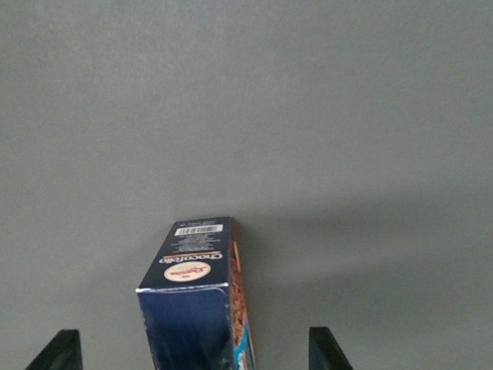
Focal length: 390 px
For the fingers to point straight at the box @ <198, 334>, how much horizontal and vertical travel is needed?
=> 0.2 cm to the right, 1.5 cm down
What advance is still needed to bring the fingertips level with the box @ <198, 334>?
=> 2.4 cm
